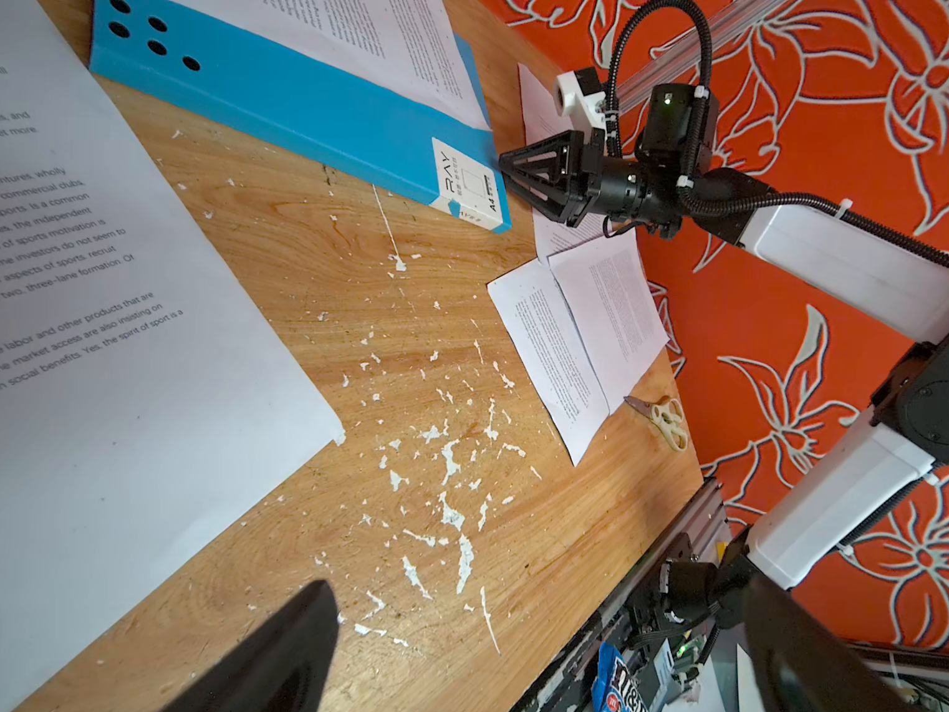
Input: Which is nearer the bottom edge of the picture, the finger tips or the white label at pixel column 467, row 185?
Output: The finger tips
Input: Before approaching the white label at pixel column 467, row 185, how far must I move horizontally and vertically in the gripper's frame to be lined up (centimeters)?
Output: 6.2 cm to the left, 4.7 cm up
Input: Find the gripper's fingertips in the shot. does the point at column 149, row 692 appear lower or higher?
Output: Lower
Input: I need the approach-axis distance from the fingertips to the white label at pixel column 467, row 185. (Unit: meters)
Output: Approximately 0.375 m
